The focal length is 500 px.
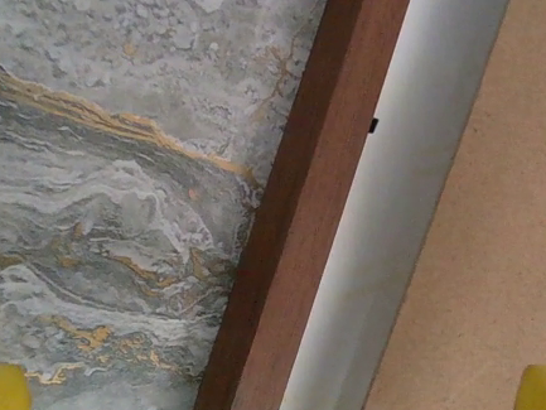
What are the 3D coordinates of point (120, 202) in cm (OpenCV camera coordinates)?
(-3.4, -0.1, 11.0)

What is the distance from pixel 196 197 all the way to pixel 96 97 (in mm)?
32

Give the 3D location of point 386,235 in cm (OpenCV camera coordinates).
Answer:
(3.6, 1.0, 15.9)

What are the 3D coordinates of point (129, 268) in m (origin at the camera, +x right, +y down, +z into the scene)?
(-0.033, 0.014, 0.113)

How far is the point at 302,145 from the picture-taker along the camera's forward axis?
126 mm

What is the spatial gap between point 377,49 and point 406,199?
5.3 cm

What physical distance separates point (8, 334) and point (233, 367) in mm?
51

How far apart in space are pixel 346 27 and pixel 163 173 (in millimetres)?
60

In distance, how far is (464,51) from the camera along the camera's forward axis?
168mm

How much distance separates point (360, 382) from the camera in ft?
0.529

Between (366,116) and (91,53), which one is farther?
(366,116)

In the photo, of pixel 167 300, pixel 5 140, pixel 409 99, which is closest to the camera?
pixel 5 140

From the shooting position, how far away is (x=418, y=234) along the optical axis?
16.5 centimetres

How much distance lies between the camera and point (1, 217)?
97mm

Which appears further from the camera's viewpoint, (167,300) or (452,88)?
(452,88)

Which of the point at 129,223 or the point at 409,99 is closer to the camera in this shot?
the point at 129,223

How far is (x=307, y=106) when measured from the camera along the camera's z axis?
0.129m

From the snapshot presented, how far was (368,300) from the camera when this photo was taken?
0.521 ft

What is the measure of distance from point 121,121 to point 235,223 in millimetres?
38

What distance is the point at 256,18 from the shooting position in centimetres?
12.3

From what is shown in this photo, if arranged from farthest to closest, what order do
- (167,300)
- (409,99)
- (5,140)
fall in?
(409,99)
(167,300)
(5,140)

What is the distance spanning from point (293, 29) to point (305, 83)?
0.047 feet

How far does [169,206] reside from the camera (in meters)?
0.117
